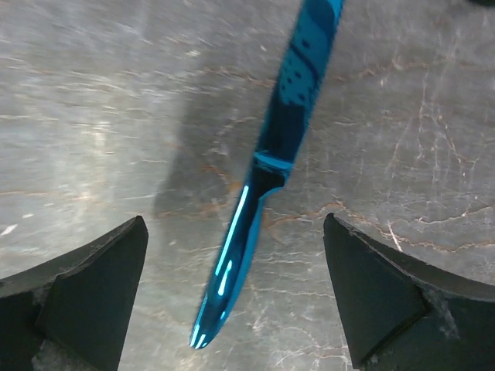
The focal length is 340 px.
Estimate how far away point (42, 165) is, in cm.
15.3
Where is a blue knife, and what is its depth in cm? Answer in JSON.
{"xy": [283, 132], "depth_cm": 15.1}
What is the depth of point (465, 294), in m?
0.065
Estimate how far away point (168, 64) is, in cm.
14.1
